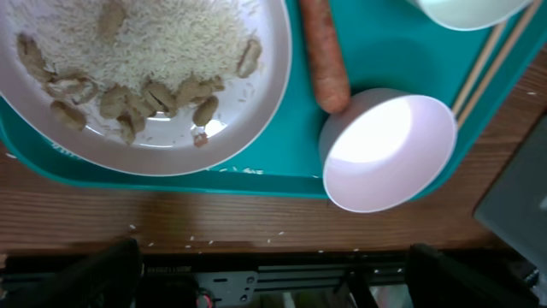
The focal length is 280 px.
In the gripper's own frame, what's the up/down move from the current aim to the tray near 408,56?
A. 4.4 centimeters up
B. 4.4 centimeters down
Answer: A
The gripper must shift which way to line up with the tray near 408,56, left or right?
A. right
B. left
Answer: A
How much reach is still needed along the approach axis to get level with the tray near 408,56?
A. 18.1 centimeters
B. 8.5 centimeters
Answer: A
